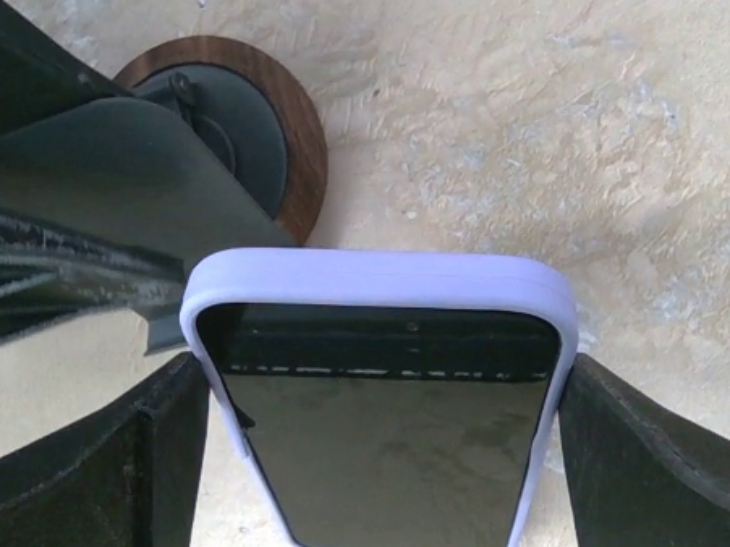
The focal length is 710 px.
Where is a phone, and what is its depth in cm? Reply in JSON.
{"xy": [382, 356], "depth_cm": 13.1}
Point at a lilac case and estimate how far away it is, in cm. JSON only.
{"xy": [253, 275], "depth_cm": 12.4}
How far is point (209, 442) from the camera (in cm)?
26.1
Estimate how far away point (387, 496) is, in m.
0.181
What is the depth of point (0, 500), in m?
0.074
